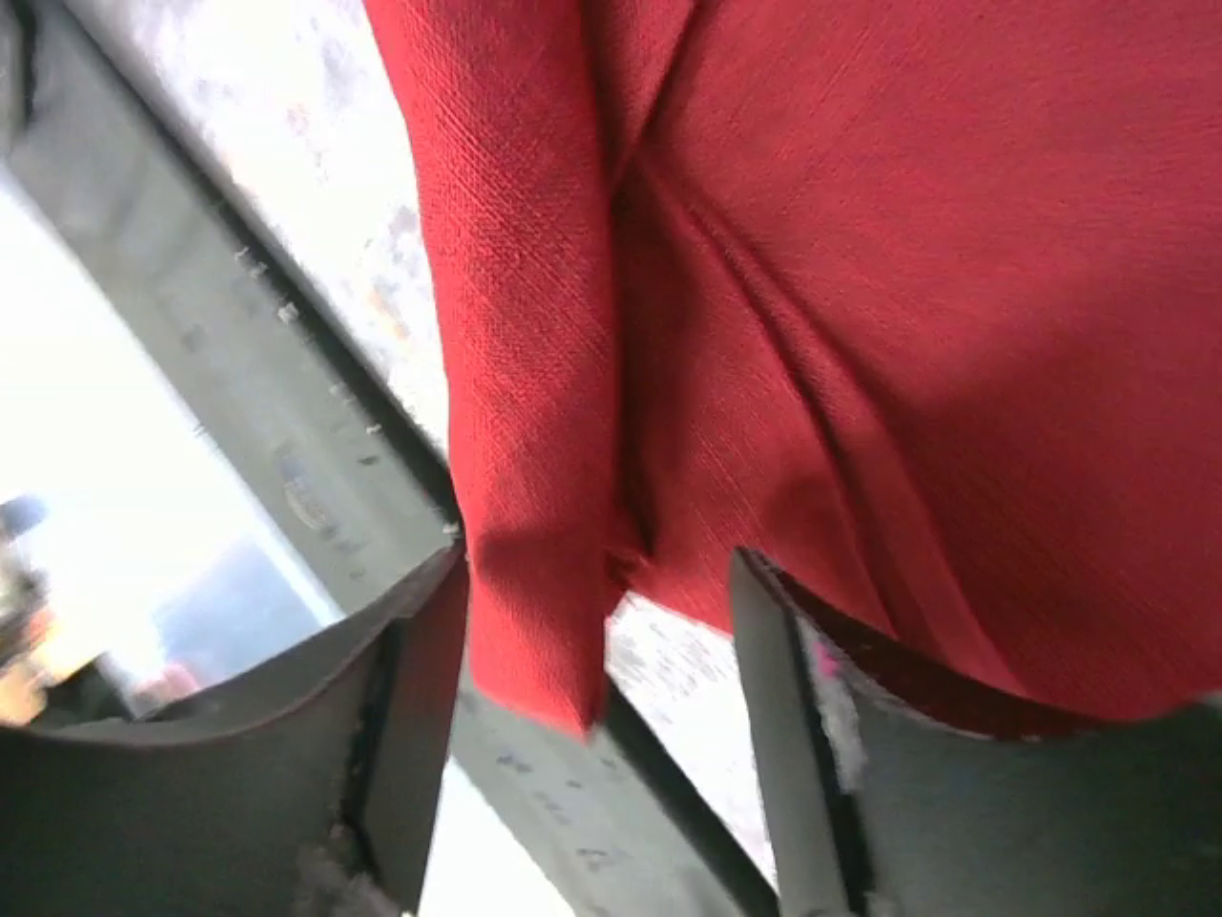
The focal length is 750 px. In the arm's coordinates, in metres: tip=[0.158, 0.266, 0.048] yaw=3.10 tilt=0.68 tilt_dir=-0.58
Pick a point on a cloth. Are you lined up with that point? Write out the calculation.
Cloth: pixel (837, 287)
Going straight down, the gripper lands at: (677, 492)
Gap right in the image ≈ 0.027 m
Gap up in the image ≈ 0.051 m
Image right, in the arm's axes = (cos(yaw), sin(yaw)) = (cos(3.10), sin(3.10)) = (-0.999, 0.042)
Image up, in the arm's axes = (-sin(yaw), cos(yaw)) = (-0.042, -0.999)
Move = gap right × image right + gap up × image up = 0.027 × (-0.999, 0.042) + 0.051 × (-0.042, -0.999) = (-0.029, -0.050) m
Goal = tip + move = (0.158, 0.266) + (-0.029, -0.050) = (0.129, 0.216) m
Distance to move = √((-0.029)² + (-0.050)²) = 0.058 m
Lined up (within 0.02 m)? 0.058 ≥ 0.02, so no
